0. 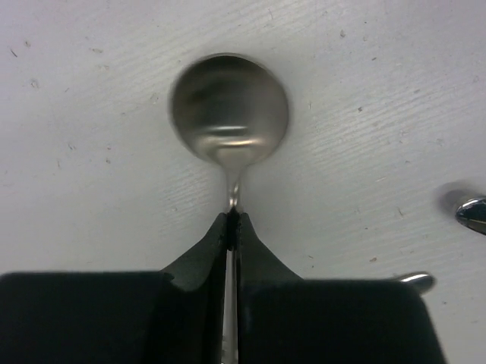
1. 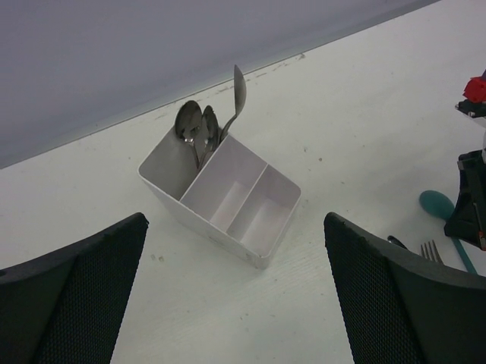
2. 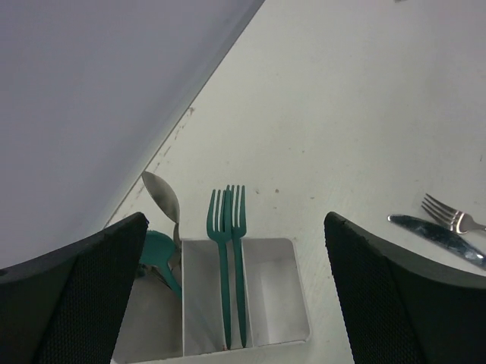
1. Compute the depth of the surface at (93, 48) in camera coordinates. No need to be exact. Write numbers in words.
fourteen inches
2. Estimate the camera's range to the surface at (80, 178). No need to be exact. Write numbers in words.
sixteen inches
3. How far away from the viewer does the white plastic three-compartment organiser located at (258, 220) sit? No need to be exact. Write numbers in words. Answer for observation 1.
sixteen inches
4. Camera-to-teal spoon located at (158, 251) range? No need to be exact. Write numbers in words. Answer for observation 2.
ten inches
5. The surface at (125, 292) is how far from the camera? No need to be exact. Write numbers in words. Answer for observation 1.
five inches
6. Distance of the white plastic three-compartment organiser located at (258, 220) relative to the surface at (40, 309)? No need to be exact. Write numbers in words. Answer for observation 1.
thirteen inches
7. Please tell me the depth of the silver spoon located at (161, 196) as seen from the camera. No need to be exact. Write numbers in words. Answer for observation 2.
nine inches
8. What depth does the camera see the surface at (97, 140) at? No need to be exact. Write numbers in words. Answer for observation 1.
eighteen inches
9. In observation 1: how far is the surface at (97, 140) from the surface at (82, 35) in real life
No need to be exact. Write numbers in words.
six inches
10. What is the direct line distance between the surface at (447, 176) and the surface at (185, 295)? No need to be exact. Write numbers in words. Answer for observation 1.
fifteen inches
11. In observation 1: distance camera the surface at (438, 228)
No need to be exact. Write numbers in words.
fifteen inches
